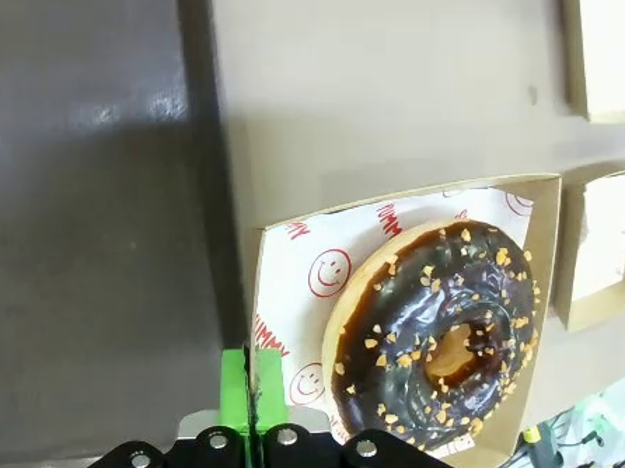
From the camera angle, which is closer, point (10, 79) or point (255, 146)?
point (10, 79)

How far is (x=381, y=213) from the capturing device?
6.65 inches

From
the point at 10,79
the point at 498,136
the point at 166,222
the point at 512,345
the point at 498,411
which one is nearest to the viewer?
the point at 512,345

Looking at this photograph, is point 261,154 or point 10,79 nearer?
point 10,79

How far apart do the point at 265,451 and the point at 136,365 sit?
0.266 m

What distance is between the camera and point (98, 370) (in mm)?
325

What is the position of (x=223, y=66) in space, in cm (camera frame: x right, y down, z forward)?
(-5.4, -10.5, 30.2)

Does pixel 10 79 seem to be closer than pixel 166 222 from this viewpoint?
Yes

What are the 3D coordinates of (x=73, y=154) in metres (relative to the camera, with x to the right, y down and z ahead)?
(-0.144, -0.048, 0.282)

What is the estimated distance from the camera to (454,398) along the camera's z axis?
18.9 centimetres

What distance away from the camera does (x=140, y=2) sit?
0.271 meters

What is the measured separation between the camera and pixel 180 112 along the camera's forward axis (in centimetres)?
29.8

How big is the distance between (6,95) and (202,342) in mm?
210

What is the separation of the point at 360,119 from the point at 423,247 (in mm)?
192

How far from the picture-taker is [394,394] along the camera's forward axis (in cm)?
17.2

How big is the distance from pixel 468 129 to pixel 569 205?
0.421 ft

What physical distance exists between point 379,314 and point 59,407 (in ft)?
0.911

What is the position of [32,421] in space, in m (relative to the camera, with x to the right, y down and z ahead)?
(-0.204, 0.141, 0.319)

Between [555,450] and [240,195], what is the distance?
29.00 inches

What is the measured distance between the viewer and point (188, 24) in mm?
283

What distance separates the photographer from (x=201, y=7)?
27.4 centimetres

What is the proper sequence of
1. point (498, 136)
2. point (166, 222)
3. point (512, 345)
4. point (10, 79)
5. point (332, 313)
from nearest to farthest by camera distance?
point (332, 313), point (512, 345), point (10, 79), point (166, 222), point (498, 136)

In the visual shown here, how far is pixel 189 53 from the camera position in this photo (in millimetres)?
289
